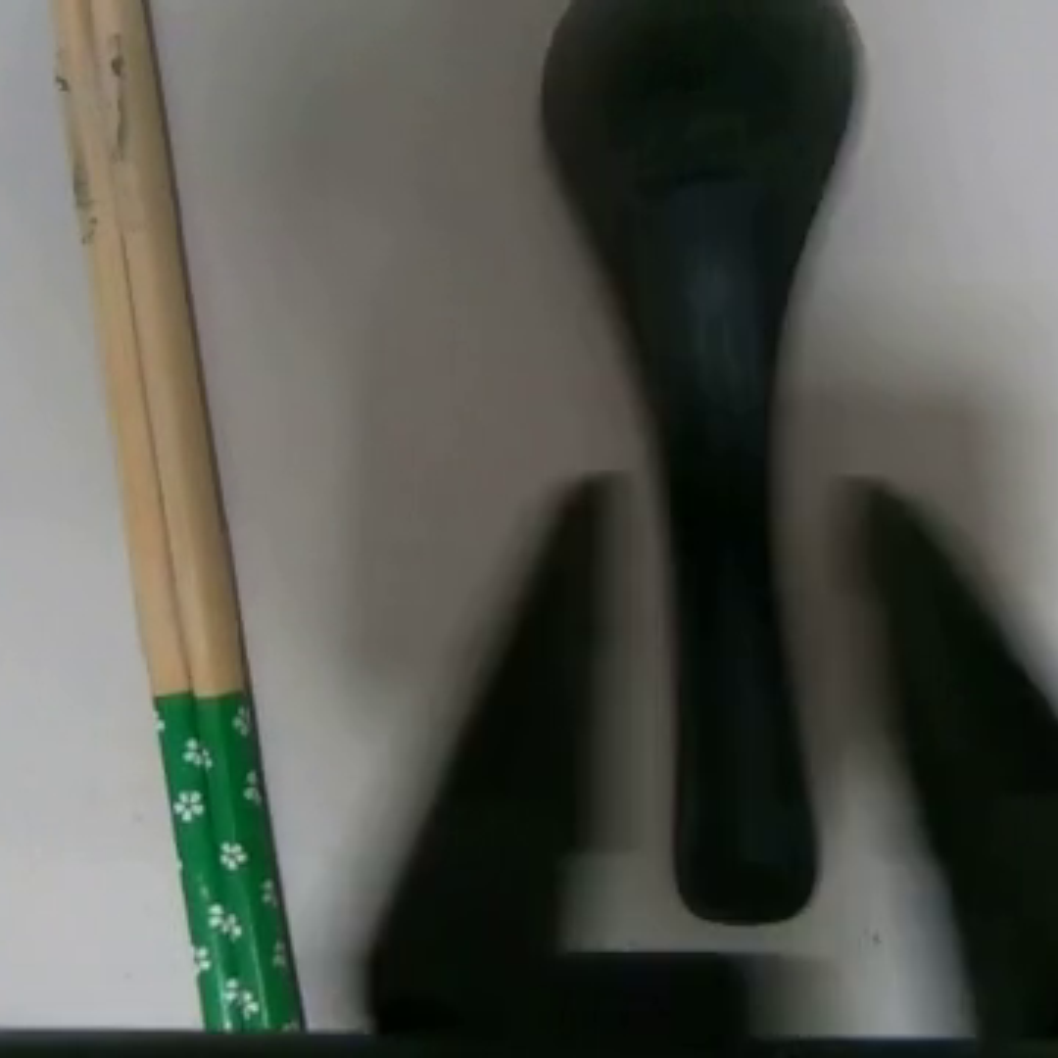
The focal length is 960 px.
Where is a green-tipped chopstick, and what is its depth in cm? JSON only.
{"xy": [104, 74], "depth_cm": 15.2}
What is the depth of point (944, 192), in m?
0.149
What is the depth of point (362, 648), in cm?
16.5
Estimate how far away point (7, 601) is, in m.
0.164
